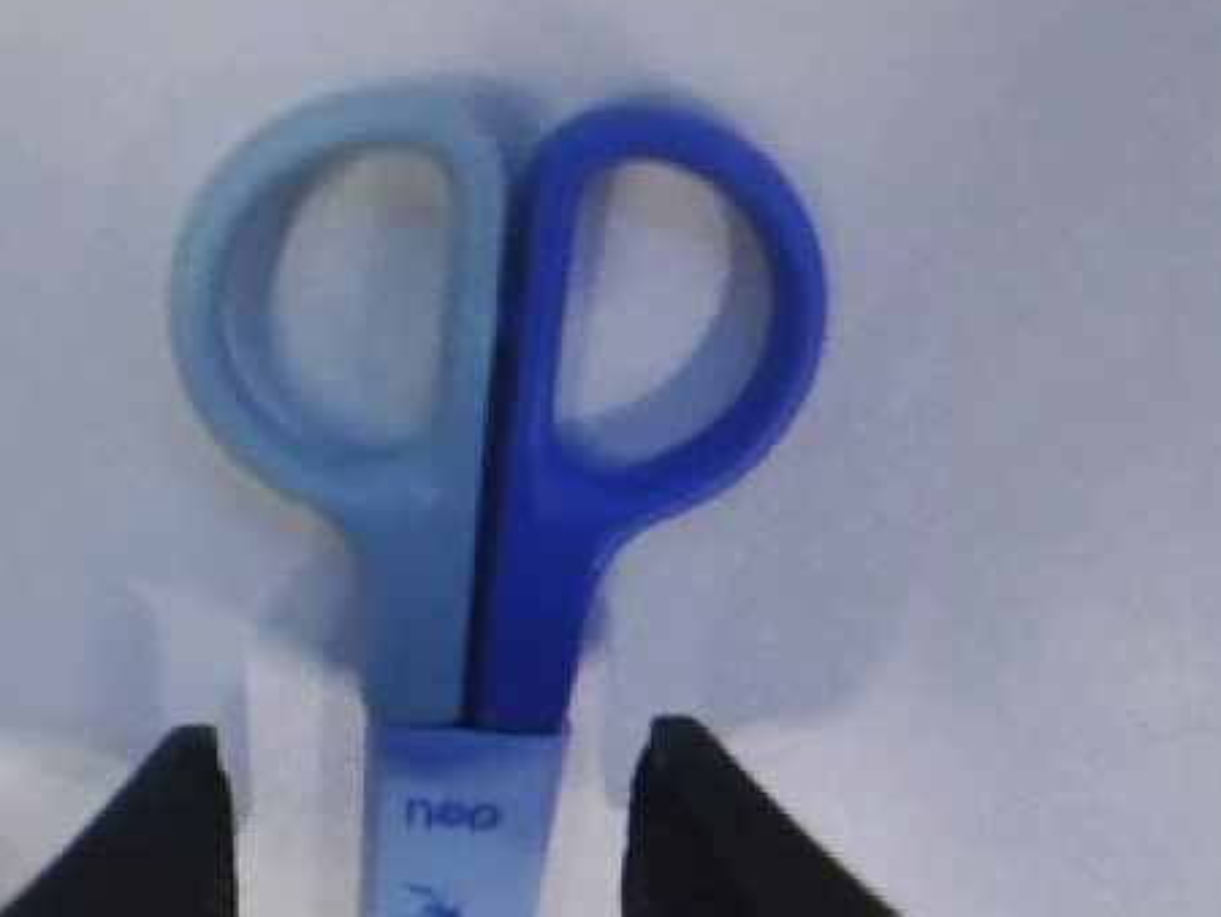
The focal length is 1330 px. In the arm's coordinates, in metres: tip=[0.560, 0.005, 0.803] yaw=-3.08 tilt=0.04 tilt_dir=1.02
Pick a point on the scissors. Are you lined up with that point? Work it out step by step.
Scissors: at (470, 666)
Going straight down, the gripper lands at: (424, 760)
Gap right in the picture ≈ 0.005 m
Gap up in the picture ≈ 0.010 m
Picture right, in the arm's axes = (cos(yaw), sin(yaw)) = (cos(-3.08), sin(-3.08)) = (-0.998, -0.062)
Picture up, in the arm's axes = (-sin(yaw), cos(yaw)) = (0.062, -0.998)
Move = gap right · picture right + gap up · picture up = 0.005 · (-0.998, -0.062) + 0.010 · (0.062, -0.998) = (-0.004, -0.010) m
New position = tip + move = (0.560, 0.005) + (-0.004, -0.010) = (0.556, -0.005) m
Length of the move = √((-0.004)² + (-0.010)²) = 0.011 m
Lined up (within 0.02 m)? 0.011 < 0.02, so yes
